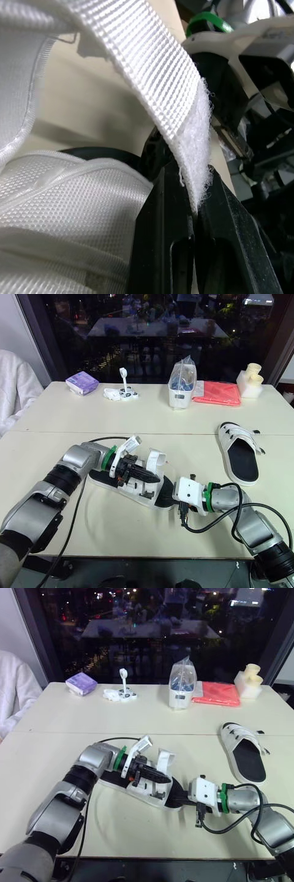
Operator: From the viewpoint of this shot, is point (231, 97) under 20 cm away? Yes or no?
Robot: Yes.
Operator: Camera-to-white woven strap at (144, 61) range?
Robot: 6.0 cm.
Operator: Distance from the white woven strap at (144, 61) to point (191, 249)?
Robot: 4.8 cm.
